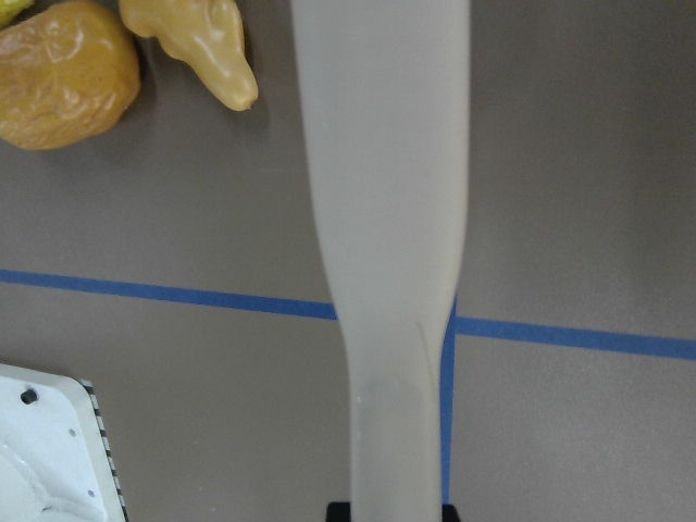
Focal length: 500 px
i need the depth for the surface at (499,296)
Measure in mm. About 248 millimeters
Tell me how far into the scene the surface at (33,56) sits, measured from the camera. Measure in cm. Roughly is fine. About 23 centimeters
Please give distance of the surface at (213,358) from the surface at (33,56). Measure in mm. About 193 millimeters
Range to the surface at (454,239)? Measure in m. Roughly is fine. About 0.14 meters
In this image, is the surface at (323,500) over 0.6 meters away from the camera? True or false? False
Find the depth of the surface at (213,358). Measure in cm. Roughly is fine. About 33 centimeters
